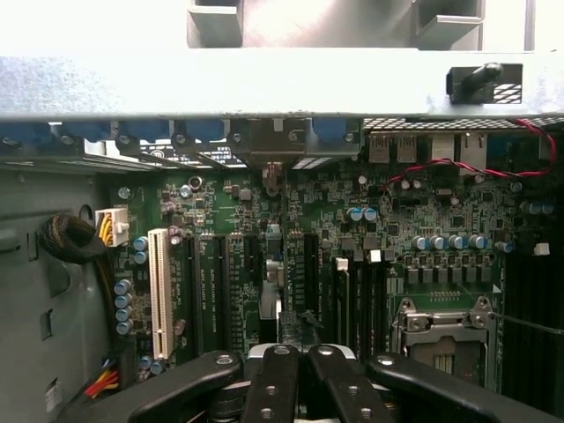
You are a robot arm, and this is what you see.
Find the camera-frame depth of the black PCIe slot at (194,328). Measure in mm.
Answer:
240 mm.
